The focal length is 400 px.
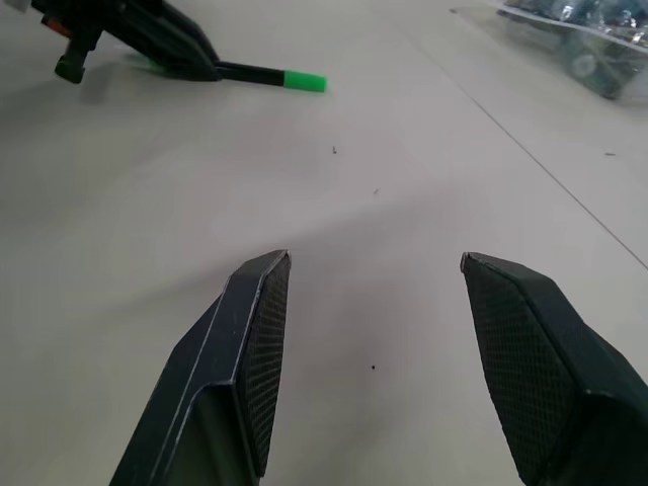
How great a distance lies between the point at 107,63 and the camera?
0.274m

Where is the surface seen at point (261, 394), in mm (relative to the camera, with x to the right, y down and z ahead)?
(-10, 27, 70)

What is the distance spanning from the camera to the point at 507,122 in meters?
0.354

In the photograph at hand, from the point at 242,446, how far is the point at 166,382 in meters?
0.016

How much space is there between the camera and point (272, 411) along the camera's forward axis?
77 millimetres

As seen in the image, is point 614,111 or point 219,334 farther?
point 614,111

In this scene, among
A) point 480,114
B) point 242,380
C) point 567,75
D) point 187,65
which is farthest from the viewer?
point 567,75

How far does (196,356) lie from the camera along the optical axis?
0.063 m

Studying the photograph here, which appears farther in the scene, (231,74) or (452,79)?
(452,79)

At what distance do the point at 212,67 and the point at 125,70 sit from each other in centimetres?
5.9

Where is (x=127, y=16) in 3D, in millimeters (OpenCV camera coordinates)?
(-116, -136, 238)

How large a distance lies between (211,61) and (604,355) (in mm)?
290

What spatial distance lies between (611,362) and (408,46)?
396 mm

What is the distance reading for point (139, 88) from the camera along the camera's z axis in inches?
10.54

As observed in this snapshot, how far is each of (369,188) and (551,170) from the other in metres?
0.172

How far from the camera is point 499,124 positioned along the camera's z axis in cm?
35.0

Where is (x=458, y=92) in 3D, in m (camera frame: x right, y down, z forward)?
(0.125, -0.136, 0.363)

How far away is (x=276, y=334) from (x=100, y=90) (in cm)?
24.9

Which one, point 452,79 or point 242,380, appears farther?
point 452,79

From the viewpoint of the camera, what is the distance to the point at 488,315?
0.087 m

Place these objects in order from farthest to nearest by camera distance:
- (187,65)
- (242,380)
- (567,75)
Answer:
(567,75), (187,65), (242,380)

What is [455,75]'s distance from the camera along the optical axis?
38.0 cm

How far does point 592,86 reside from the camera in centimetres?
42.9
